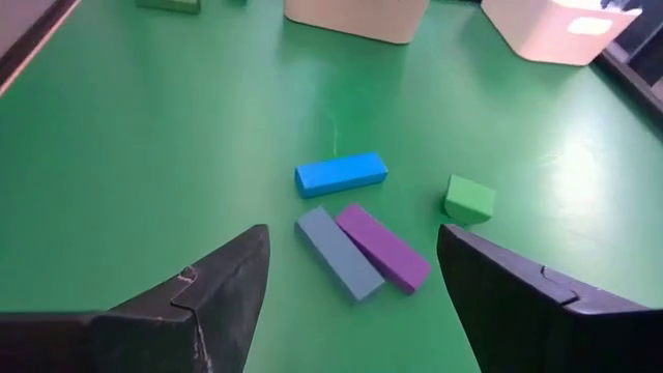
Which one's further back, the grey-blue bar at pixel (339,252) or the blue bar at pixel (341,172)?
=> blue bar
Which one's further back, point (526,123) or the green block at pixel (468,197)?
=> point (526,123)
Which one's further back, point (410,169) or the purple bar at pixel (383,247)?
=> point (410,169)
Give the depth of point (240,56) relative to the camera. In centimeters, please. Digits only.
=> 38.8
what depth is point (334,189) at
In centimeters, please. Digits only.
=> 27.8
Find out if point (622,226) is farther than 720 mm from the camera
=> No.
